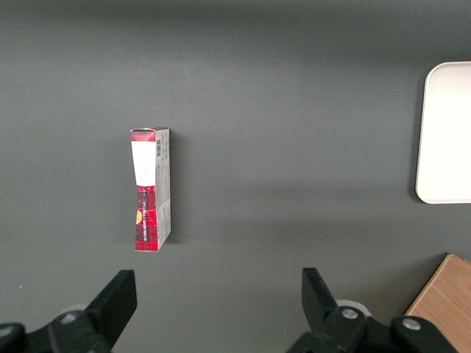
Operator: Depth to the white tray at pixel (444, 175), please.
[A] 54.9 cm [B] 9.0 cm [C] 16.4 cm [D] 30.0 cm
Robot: A
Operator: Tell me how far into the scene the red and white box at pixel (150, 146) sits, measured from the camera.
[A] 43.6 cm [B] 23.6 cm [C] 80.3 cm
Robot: A
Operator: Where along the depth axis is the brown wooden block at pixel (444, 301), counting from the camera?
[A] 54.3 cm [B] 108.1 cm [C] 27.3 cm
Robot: A
